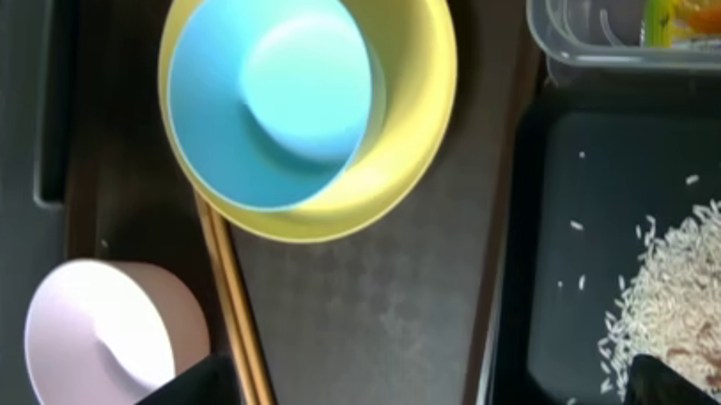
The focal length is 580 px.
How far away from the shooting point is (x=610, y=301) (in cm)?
27.5

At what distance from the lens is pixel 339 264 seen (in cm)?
33.9

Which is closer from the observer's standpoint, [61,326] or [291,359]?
[291,359]

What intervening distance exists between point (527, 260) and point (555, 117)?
7.4 cm

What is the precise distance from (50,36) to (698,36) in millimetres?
373

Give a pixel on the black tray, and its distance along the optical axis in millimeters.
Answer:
(574, 160), 277 millimeters

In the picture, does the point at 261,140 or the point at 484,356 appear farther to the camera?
the point at 261,140

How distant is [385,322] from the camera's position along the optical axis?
0.329 m

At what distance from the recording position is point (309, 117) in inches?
13.20

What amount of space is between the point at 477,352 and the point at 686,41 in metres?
0.185

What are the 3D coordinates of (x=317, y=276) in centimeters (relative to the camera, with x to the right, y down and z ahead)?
(-2.4, 4.4, 34.6)

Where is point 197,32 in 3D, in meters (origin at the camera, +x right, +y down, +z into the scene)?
(-0.085, -0.090, 0.313)

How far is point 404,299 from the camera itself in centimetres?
32.3

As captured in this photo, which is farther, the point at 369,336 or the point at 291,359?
the point at 291,359

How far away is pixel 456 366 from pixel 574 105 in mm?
153

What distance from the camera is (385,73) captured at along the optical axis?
31.3 centimetres

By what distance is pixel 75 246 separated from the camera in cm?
41.3

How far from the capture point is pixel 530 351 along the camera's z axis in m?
0.295
